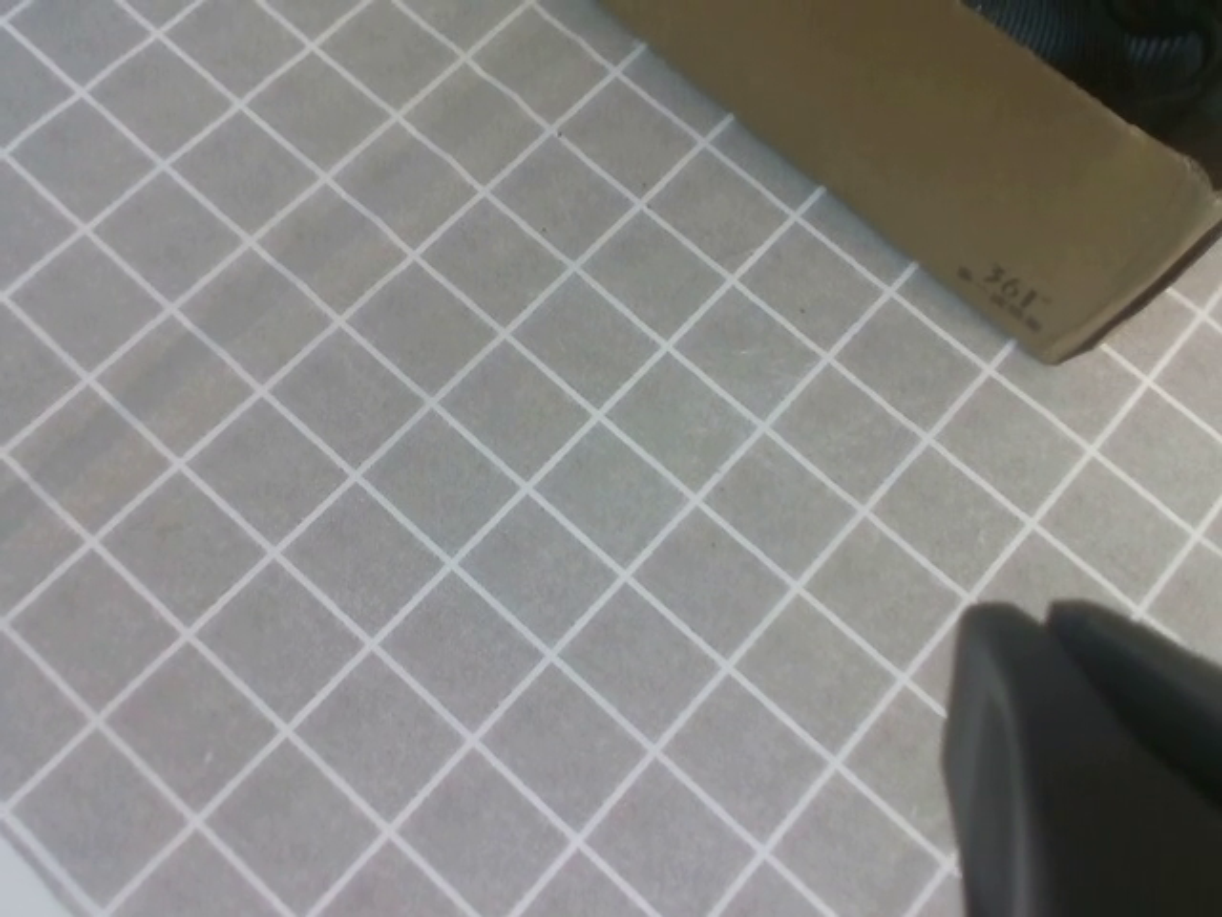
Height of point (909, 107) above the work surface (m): 0.065
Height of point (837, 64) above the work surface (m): 0.060
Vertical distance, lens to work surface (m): 0.398
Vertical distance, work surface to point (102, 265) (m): 0.000
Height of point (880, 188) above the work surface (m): 0.021
